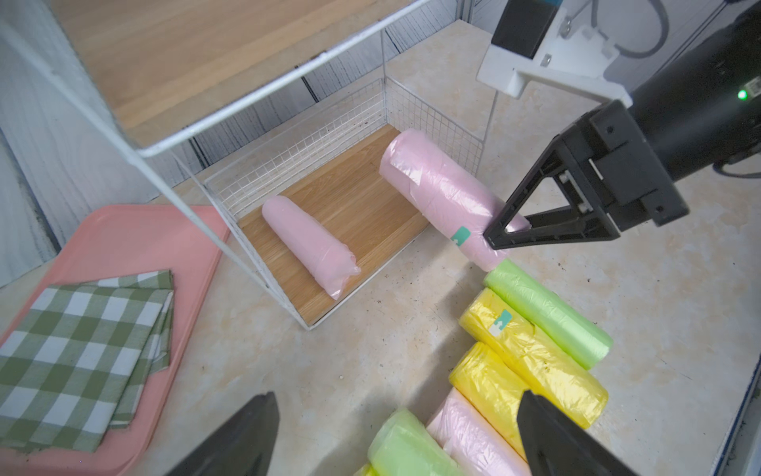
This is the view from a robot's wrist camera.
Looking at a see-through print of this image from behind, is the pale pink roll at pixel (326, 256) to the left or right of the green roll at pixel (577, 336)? Right
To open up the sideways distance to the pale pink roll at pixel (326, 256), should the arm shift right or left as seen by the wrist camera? Right
